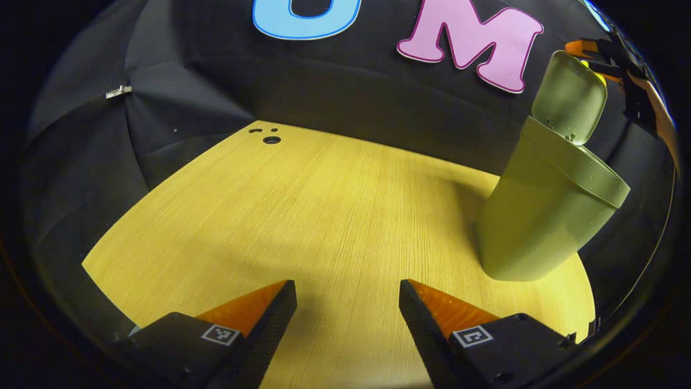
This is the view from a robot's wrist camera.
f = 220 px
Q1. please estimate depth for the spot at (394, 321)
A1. 24.9 centimeters

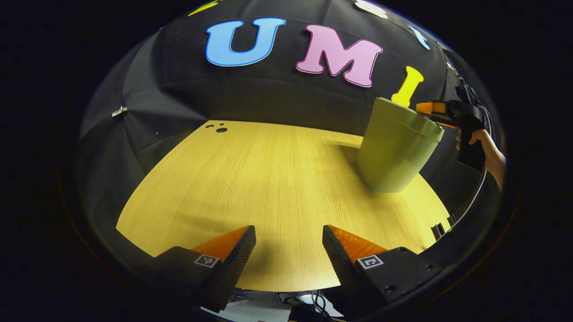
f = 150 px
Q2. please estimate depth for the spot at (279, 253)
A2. 21.5 centimeters

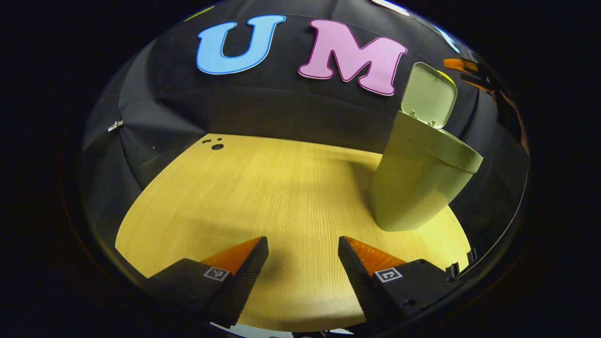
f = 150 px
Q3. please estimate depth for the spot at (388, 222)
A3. 29.2 centimeters

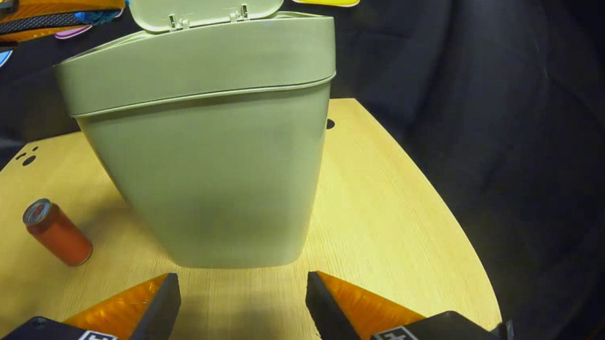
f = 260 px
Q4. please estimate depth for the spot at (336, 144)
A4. 51.0 centimeters

